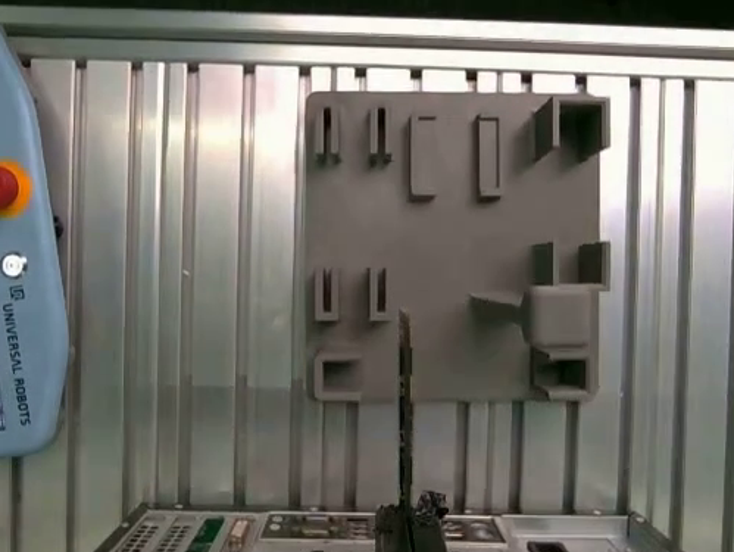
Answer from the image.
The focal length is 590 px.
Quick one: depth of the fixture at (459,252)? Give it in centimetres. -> 41 centimetres.
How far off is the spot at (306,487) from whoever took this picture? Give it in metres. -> 0.41 metres.
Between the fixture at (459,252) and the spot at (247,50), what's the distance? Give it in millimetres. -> 206 millimetres.
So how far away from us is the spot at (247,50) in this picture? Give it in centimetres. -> 41 centimetres.
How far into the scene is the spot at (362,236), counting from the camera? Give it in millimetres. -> 409 millimetres.
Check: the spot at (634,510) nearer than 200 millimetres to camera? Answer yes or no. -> No.
